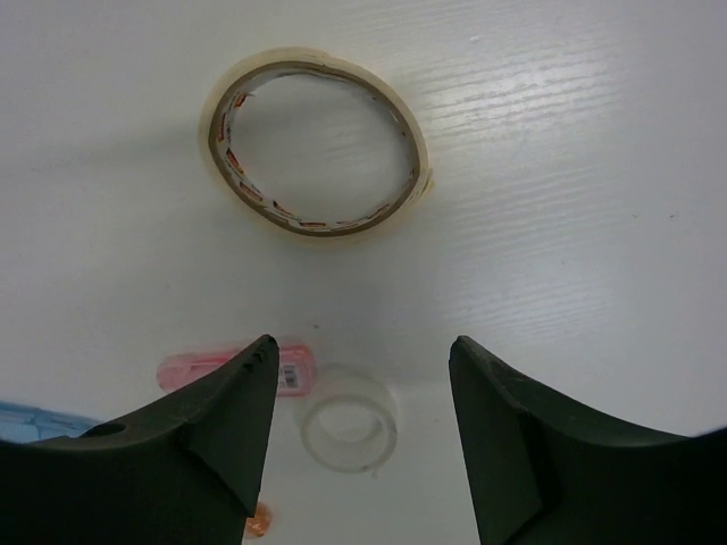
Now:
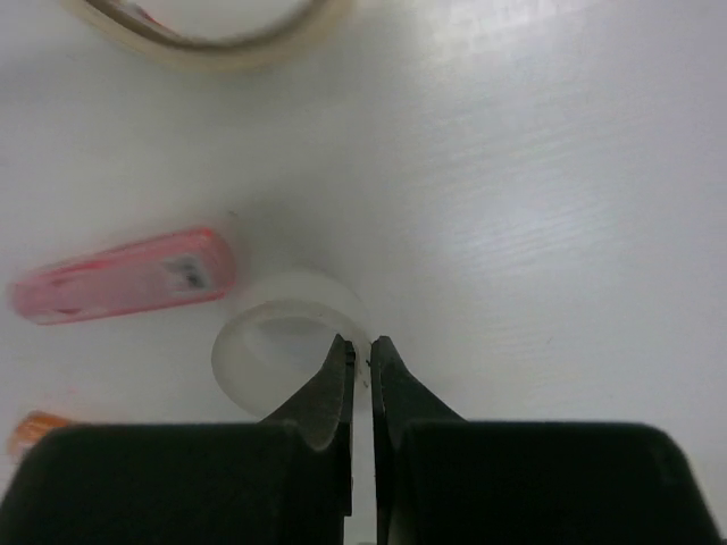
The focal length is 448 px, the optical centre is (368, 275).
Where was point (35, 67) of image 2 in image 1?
[202, 233]
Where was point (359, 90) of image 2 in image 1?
[409, 254]
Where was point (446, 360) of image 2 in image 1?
hidden
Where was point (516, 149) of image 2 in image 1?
[513, 293]
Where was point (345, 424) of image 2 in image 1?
on the gripper
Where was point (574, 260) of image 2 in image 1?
[555, 368]
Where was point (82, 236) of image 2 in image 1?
[210, 337]
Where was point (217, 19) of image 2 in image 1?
[321, 210]
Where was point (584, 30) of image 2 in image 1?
[556, 223]
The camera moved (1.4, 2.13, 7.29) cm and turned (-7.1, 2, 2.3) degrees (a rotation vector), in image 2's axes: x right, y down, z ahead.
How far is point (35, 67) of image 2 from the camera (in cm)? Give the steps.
Same point in image 1: (202, 233)
Lens distortion: small
Without the rotation = (202, 233) rotated by (7.1, -2, -2.3) degrees = (178, 182)
Shift in x = 178 - 35 = 143 px
Pixels from centre = 178 - 368 = -190 px
Depth = (focal length · move right - pixels from centre · move ahead) / shift = (448 · 1.4 - (-190) · 7.29) / 143 = (627.2 - (-1385.1)) / 143 = 2012.3 / 143 = 14.1 cm
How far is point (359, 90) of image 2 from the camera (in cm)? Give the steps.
Same point in image 1: (409, 254)
Lens distortion: small
Without the rotation = (409, 254) rotated by (7.1, -2, -2.3) degrees = (392, 197)
Shift in y = 197 - 90 = 107 px
Pixels from centre = 197 - 275 = -78 px
Depth = (focal length · move down - pixels from centre · move ahead) / shift = (448 · 2.13 - (-78) · 7.29) / 107 = (954.24 - (-568.62)) / 107 = 1522.86 / 107 = 14.2 cm
